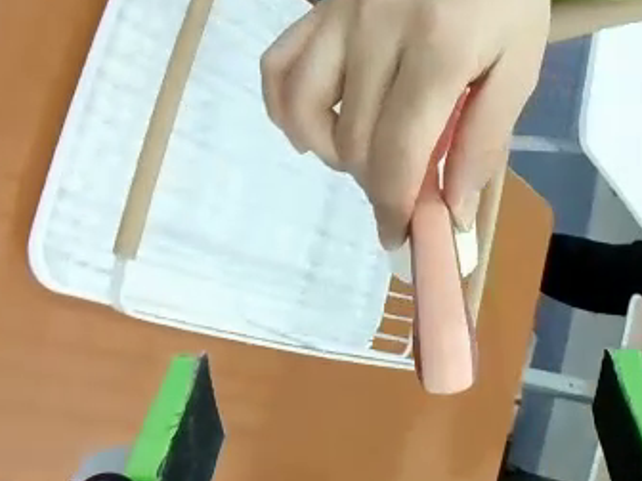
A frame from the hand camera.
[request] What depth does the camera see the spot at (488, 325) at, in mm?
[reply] Approx. 1013 mm
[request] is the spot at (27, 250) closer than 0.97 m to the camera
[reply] Yes
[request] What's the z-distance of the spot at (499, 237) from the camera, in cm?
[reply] Approx. 101.1 cm
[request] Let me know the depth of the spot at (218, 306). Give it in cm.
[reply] Approx. 61.7 cm
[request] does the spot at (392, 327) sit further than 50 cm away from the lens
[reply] Yes
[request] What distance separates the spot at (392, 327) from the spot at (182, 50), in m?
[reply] Approx. 0.505 m
